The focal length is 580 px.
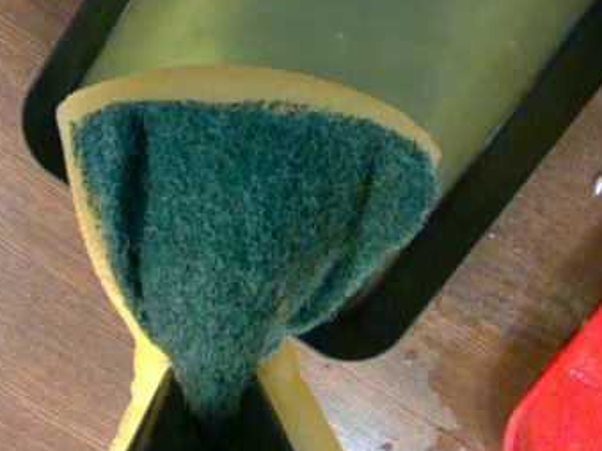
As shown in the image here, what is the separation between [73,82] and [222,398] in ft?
0.673

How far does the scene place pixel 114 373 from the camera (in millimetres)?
291

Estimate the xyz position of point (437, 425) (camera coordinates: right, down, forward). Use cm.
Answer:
(6.9, 10.3, 31.8)

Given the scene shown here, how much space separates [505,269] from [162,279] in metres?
0.254

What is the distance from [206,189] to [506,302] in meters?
0.261

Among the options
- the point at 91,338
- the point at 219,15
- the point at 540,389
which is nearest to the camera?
the point at 219,15

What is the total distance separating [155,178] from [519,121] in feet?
0.759

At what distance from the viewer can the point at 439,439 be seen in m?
0.320

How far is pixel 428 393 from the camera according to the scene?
1.029 feet

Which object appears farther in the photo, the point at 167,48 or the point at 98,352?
the point at 98,352

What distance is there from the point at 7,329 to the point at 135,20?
0.548 ft

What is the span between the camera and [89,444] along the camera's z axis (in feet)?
0.978

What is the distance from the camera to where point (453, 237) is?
26.2 cm

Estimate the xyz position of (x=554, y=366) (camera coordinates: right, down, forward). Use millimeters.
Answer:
(123, 69, 308)

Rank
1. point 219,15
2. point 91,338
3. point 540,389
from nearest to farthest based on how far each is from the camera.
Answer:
point 219,15 → point 91,338 → point 540,389

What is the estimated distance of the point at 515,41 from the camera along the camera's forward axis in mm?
273

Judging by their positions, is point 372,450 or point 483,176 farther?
point 372,450

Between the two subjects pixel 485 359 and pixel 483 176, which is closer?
pixel 483 176

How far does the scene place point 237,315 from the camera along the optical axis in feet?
0.256

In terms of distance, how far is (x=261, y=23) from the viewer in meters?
0.258

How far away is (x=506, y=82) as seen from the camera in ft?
0.909

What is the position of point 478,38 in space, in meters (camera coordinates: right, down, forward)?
(0.080, -0.086, 0.271)

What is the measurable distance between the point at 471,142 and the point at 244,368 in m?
0.227
